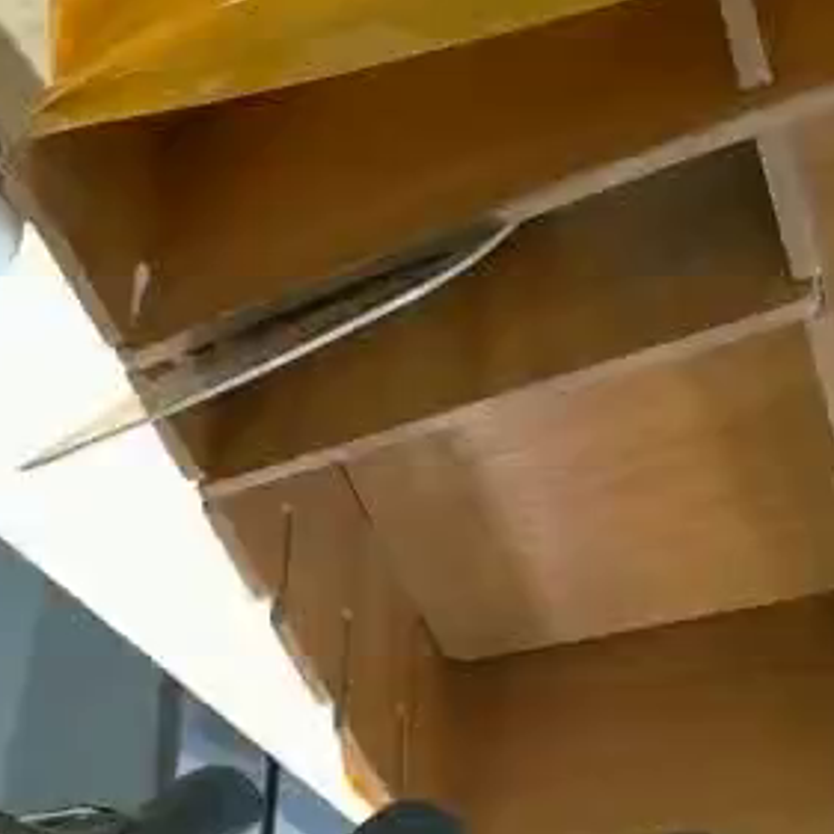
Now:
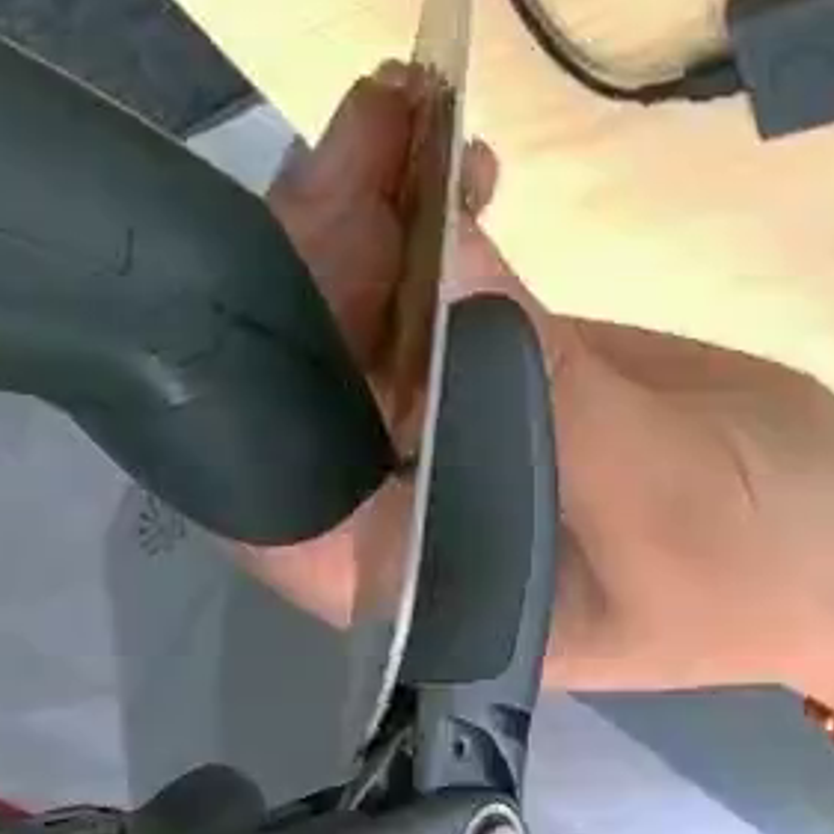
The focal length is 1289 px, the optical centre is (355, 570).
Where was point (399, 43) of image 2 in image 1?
[265, 612]
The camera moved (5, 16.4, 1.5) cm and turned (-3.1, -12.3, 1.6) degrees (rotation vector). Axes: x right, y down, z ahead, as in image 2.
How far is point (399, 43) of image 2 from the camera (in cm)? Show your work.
Match in image 1: (265, 612)
Lens distortion: small
Corrected for the turn = (265, 612) rotated by (3.1, 12.3, -1.6) degrees = (543, 541)
Disparity in y = 541 - 43 = 498 px
Pixels from centre = 541 - 570 = -29 px
Depth = (focal length · move down - pixels from centre · move ahead) / disparity = (1289 · 16.4 - (-29) · 1.5) / 498 = (21139.6 - (-43.5)) / 498 = 21183.1 / 498 = 42.5 cm
